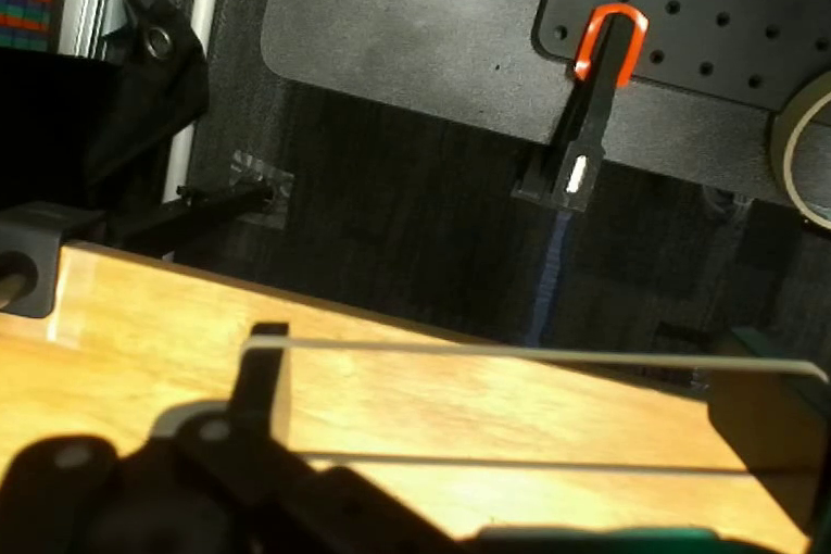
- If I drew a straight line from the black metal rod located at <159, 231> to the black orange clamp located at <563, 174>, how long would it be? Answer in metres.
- I'd say 0.501 m.
